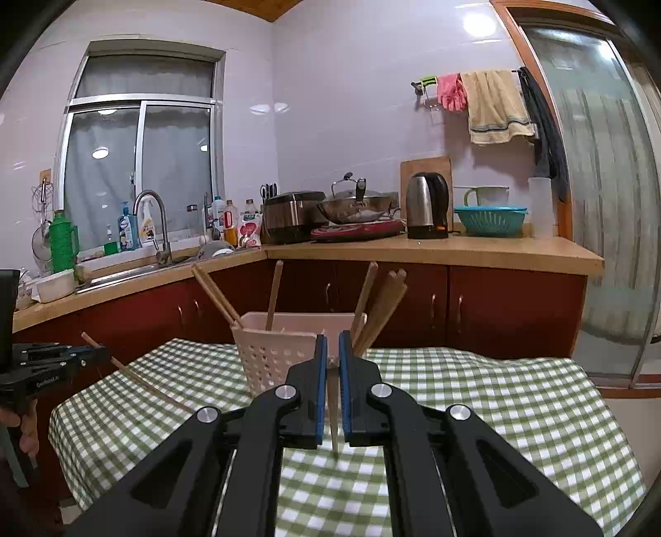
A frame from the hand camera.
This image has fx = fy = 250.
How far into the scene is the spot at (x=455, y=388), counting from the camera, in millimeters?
about 350 millimeters

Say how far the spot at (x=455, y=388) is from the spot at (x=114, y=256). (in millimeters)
about 1451 millimeters

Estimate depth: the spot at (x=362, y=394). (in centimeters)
about 7.7 centimeters

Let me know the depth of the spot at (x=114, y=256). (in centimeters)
about 92.5 centimeters

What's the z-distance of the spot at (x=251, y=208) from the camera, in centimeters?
about 130.9 centimeters

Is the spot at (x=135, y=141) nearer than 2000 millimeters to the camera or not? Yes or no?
yes

